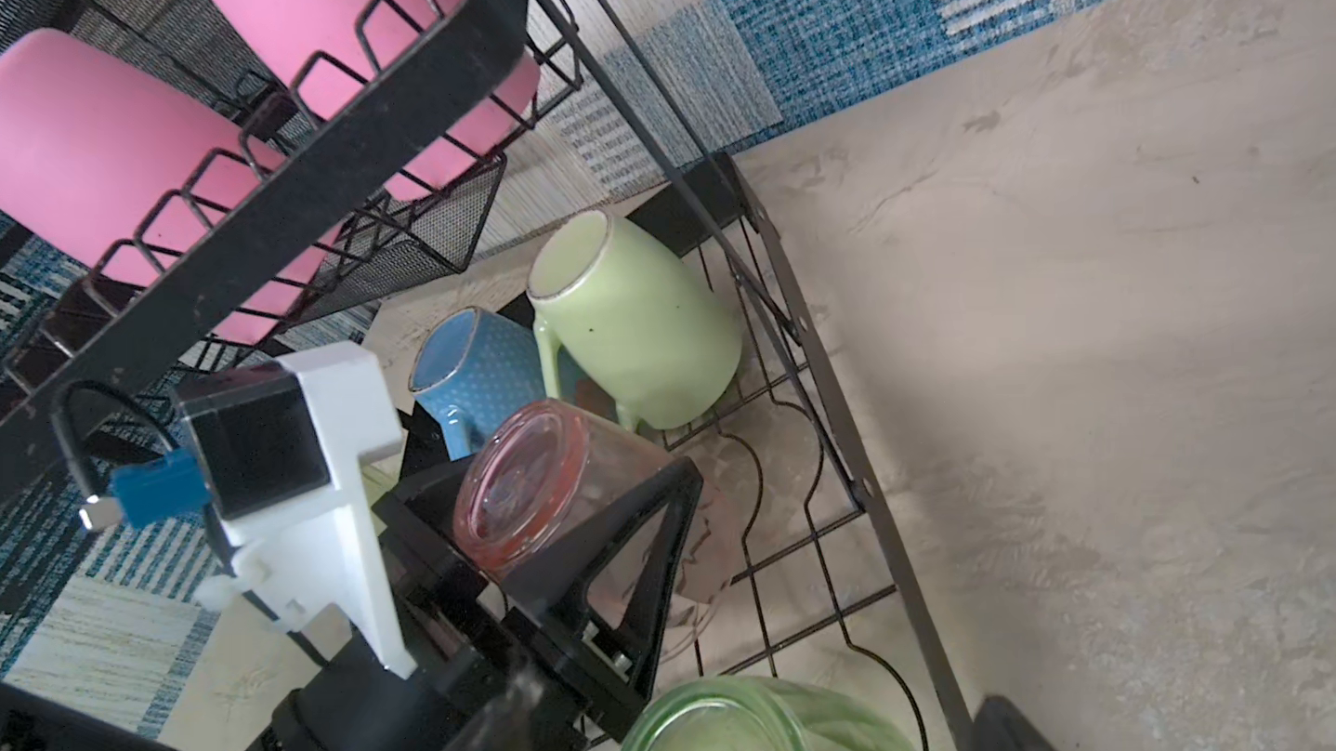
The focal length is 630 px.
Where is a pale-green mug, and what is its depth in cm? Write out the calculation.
Location: (624, 306)
Endpoints: (533, 264), (713, 403)
Span in the image = √((713 - 533)² + (403 - 264)²) = 227 px
Real span ≈ 12.0 cm
Depth = focal length · real span / span in the image = 630 · 12.0 / 227 = 33.3 cm
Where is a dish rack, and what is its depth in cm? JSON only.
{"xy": [779, 433], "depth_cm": 34.9}
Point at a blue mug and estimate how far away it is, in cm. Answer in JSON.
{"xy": [476, 372], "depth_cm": 32.8}
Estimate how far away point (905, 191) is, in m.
0.407
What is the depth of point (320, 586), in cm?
17.6
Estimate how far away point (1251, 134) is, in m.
0.306
